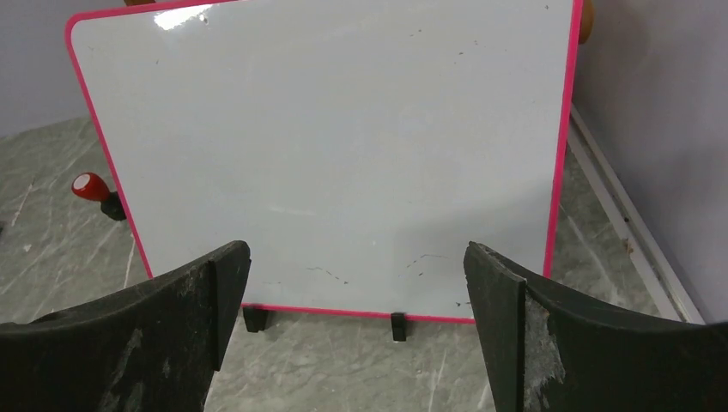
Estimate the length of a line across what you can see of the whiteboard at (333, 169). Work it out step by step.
Real size ≈ 41.8 cm
Edges: (111, 169), (563, 169)
Size in the image = 563 - 111 = 452 px
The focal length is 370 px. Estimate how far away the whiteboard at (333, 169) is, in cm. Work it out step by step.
Distance = focal length * real size / size in the image = 370 * 41.8 / 452 = 34.2 cm
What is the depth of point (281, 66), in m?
0.297
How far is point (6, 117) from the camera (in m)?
0.680
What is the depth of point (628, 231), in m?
0.404
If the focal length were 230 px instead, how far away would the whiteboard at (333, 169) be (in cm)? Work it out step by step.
Distance = focal length * real size / size in the image = 230 * 41.8 / 452 = 21.3 cm
